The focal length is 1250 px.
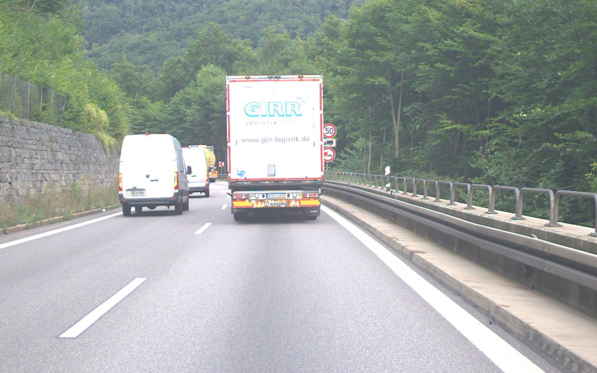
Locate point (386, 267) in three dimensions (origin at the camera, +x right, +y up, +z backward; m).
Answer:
(1.33, -1.22, -18.98)

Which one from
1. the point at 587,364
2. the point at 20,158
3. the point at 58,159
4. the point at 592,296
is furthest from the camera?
the point at 58,159

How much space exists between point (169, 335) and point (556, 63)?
1075 inches

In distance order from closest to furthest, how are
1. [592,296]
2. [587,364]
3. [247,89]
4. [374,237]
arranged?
[587,364] < [592,296] < [374,237] < [247,89]

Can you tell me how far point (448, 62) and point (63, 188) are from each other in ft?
64.1

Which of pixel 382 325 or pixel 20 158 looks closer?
pixel 382 325

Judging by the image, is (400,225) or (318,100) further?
(318,100)

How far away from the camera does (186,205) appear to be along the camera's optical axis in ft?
133

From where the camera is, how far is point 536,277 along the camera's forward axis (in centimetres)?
1406

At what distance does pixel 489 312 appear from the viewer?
13.0 meters

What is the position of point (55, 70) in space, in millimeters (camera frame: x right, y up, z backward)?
(-9171, 4343, -47226)

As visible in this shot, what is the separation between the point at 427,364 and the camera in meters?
9.77

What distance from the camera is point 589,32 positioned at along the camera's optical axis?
1383 inches

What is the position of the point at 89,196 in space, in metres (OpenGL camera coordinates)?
(-7.00, -0.33, -41.97)

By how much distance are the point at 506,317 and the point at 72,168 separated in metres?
35.3

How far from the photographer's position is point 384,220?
3175 centimetres

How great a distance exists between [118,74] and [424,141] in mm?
18465

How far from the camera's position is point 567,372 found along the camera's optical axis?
9.30 m

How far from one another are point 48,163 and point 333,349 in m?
32.3

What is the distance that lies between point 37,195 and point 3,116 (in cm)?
256

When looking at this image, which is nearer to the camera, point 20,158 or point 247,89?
point 247,89

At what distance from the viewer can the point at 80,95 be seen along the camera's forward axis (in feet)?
175

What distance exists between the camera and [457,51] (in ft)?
181
